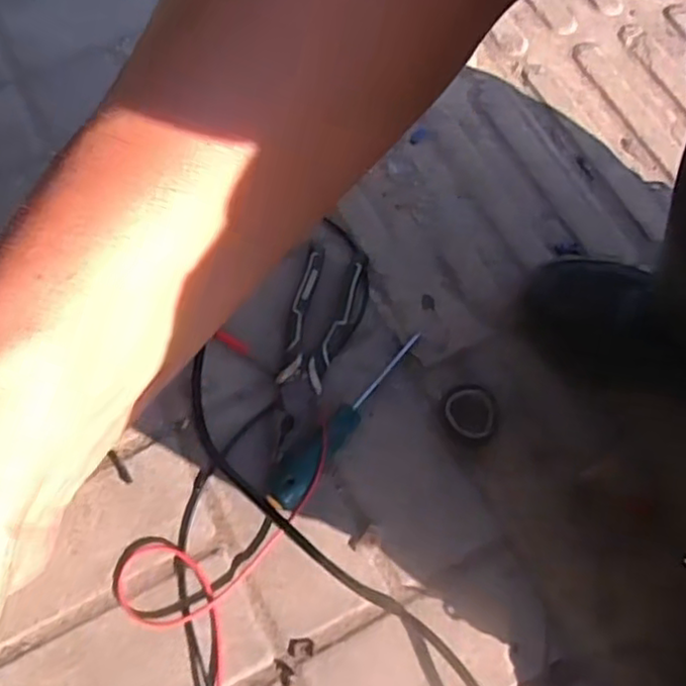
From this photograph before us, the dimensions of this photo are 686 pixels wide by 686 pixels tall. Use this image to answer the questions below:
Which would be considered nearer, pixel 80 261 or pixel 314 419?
pixel 80 261

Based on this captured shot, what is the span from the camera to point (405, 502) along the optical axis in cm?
55.3

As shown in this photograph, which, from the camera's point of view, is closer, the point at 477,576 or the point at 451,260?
the point at 477,576

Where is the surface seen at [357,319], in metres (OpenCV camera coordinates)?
(0.012, -0.020, 0.590)

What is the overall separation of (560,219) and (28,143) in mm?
509

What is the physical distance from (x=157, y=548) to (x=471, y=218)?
40.1 centimetres

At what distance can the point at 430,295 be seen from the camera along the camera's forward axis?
0.616 meters

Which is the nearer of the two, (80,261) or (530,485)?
(80,261)

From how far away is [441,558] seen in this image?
0.541 m

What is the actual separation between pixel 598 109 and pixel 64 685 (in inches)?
27.56

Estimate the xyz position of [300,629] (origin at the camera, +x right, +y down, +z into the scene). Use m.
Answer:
(-0.032, 0.215, 0.516)

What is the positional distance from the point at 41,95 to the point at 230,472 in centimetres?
41.9

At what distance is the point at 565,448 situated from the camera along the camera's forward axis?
1.864 ft

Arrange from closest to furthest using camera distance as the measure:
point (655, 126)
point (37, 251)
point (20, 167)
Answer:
point (37, 251) → point (20, 167) → point (655, 126)

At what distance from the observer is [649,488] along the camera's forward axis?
1.846 feet

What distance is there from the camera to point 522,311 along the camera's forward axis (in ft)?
1.949

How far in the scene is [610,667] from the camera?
1.705 ft

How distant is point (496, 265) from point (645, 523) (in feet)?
0.817

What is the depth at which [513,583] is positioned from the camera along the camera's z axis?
0.540m

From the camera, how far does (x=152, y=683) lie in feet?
1.629

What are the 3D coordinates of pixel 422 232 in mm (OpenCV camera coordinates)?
(74, -103, 635)

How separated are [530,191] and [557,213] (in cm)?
3.3

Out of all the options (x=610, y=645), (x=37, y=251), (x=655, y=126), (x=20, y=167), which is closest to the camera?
(x=37, y=251)
